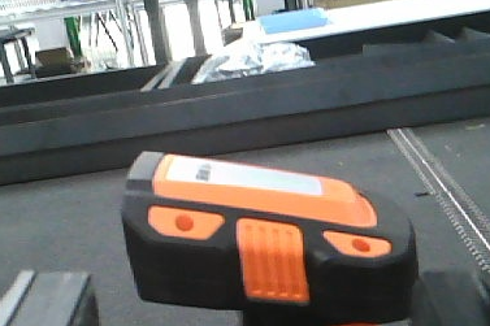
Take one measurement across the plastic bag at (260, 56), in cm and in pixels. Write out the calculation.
True size ≈ 27.0 cm
Edge pixels: (202, 66), (307, 49)
Apparent size = sqrt((307 - 202)^2 + (66 - 49)^2) = 106 px
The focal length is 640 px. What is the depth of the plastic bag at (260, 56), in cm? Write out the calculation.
Depth = focal length * true size / apparent size = 640 * 27.0 / 106 = 163.0 cm
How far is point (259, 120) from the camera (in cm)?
81.2
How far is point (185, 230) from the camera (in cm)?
20.4
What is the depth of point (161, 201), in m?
0.210
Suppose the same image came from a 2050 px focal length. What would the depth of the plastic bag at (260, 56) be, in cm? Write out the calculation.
Depth = focal length * true size / apparent size = 2050 * 27.0 / 106 = 522.2 cm
